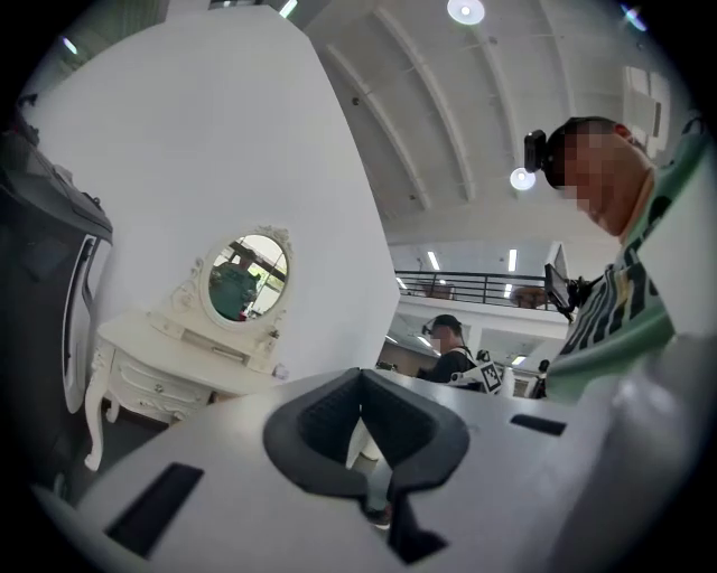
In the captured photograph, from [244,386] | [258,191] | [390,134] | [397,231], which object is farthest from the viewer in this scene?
[397,231]

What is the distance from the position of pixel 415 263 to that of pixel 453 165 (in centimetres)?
384.6

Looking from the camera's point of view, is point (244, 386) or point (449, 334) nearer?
point (244, 386)

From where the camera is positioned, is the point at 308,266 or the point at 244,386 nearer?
the point at 244,386

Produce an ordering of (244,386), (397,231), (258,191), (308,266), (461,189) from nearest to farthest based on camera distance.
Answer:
(244,386)
(258,191)
(308,266)
(461,189)
(397,231)

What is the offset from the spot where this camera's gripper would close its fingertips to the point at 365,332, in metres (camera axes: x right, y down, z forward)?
(0.082, 0.455, 1.667)

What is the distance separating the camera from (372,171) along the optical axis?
4.942 m

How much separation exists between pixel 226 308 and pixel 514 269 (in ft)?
24.343

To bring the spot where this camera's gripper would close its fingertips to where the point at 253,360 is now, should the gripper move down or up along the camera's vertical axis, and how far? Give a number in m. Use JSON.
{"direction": "down", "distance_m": 0.381}

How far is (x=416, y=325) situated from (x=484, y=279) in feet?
7.901

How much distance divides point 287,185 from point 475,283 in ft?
14.014

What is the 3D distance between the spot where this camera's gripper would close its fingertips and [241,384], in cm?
86.9

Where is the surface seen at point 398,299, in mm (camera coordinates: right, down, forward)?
(566, 187, 2293)

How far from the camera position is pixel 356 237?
1.583 meters

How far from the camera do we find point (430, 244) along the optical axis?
18.396 feet

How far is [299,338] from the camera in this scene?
1.176 m

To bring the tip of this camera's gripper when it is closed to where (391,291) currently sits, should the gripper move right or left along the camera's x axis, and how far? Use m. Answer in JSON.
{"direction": "right", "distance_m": 0.432}

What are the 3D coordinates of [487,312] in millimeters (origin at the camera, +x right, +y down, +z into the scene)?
(2626, 543, 2887)

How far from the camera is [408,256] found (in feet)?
21.426

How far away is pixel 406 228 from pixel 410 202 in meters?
0.961

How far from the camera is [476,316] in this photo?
3.013 metres

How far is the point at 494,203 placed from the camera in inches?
158.01

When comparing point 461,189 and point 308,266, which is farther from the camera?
point 461,189

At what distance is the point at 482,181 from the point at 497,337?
4.321 meters

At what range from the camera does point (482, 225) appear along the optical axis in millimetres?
4269

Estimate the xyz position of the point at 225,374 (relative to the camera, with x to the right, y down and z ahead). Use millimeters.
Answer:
(-627, 423, 630)

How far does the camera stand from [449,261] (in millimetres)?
5812
